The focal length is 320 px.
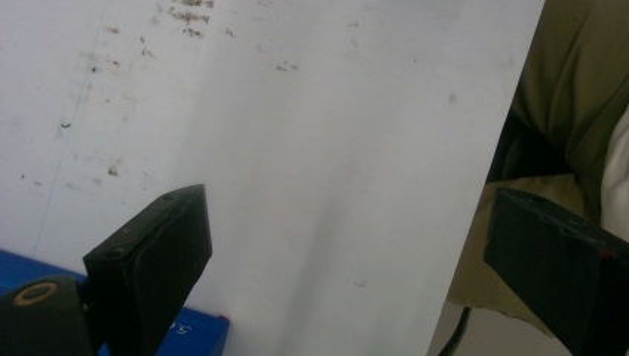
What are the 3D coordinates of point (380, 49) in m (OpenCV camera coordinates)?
(0.047, -0.092, 0.229)

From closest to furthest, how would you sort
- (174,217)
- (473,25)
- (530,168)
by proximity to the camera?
(174,217)
(473,25)
(530,168)

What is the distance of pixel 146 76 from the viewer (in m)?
0.234

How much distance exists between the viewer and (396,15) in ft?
0.748

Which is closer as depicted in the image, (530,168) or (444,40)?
(444,40)

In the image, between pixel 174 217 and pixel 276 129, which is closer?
pixel 174 217

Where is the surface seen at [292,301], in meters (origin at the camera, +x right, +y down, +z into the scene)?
(-0.016, 0.090, 0.235)

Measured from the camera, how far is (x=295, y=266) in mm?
234

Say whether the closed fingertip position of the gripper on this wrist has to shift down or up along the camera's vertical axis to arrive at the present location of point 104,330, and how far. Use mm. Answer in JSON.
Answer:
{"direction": "down", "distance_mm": 21}

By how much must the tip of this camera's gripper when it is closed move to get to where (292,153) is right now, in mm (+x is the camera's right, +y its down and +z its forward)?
(-25, -26, 119)

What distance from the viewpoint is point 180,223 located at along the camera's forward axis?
75 millimetres

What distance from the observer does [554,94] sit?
0.380 metres

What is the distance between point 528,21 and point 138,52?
281mm

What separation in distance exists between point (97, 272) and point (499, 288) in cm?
40.5

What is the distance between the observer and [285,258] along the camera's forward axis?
0.769ft

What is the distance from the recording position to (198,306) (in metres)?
0.237

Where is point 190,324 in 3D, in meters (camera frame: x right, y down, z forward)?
(-0.086, 0.100, 0.220)

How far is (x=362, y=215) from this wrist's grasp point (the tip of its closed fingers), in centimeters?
12.3

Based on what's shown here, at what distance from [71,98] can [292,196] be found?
18.0 cm

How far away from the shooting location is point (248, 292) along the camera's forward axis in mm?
236

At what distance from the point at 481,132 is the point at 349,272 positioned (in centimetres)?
13.8

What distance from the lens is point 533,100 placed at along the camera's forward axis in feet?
1.309

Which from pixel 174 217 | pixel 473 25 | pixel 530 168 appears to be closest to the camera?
pixel 174 217

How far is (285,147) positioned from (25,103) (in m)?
0.197

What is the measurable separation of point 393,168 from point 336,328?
124mm

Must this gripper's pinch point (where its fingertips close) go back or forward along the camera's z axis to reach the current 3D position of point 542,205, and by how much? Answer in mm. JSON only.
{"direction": "back", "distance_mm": 36}
